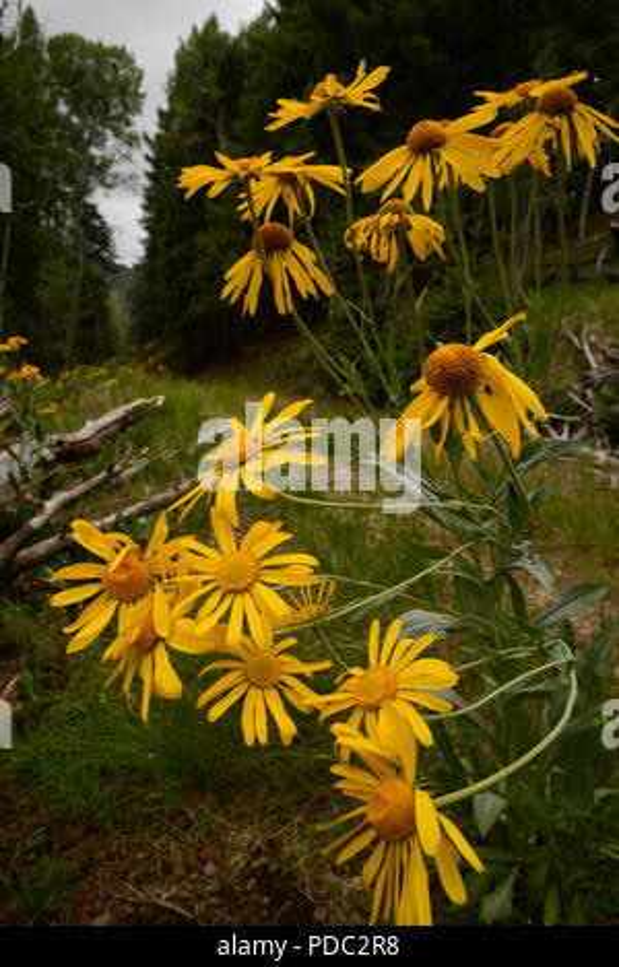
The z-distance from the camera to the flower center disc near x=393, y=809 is 8.7 inches.
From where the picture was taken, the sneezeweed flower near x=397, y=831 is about 8.8 inches away.
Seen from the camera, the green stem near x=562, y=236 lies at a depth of 12.2 inches.
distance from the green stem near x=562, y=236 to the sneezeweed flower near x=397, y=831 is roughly 10.5 inches
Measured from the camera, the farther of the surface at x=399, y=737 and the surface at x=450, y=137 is the surface at x=450, y=137.
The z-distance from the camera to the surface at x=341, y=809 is 15.4 inches.
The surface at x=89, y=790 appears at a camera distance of 16.5 inches.
